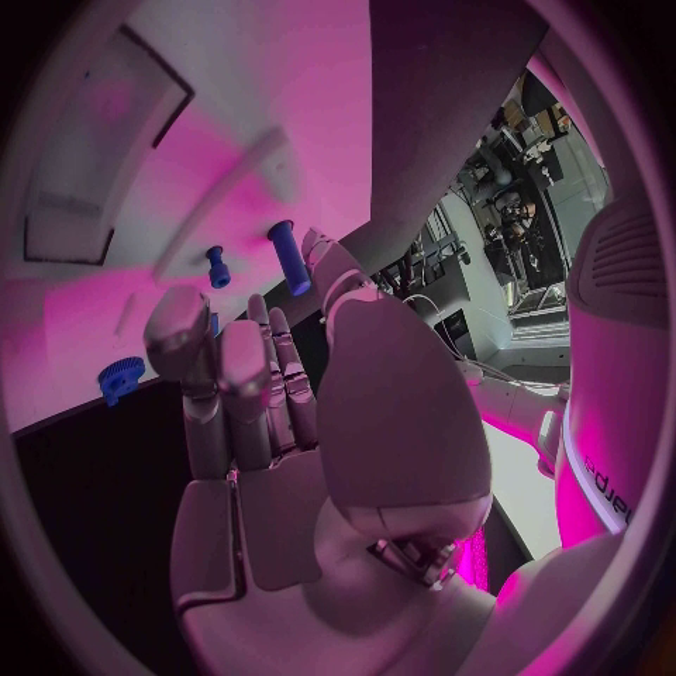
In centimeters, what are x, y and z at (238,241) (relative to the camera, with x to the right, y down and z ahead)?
(-6.4, -5.3, 11.5)

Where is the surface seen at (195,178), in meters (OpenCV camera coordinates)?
(-0.062, -0.058, 0.061)

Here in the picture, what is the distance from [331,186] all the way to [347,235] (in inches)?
4.25

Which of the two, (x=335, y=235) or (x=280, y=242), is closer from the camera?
(x=280, y=242)

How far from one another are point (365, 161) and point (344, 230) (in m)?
0.092

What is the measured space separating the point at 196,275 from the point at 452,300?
1577mm

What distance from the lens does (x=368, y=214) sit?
202mm

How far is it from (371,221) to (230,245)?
18.1cm

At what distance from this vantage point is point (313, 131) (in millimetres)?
76

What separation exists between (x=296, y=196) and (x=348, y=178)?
44 millimetres

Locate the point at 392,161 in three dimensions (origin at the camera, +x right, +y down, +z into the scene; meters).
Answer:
(0.051, -0.121, 0.132)

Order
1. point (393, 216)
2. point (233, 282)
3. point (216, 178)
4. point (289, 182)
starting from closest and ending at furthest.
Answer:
point (216, 178)
point (289, 182)
point (233, 282)
point (393, 216)

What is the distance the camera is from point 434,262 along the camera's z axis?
130.8 centimetres

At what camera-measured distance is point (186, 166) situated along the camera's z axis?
54mm

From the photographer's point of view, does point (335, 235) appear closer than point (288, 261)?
No

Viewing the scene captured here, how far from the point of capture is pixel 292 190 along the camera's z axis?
10.7 cm

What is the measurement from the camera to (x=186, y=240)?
84 millimetres

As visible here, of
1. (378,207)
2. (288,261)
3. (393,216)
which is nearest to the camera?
(288,261)

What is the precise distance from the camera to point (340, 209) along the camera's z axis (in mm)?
162

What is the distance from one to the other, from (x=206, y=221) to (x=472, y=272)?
3.194 m

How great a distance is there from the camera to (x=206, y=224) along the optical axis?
0.084m

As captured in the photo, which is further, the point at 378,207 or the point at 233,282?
the point at 378,207

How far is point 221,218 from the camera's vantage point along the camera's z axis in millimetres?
88
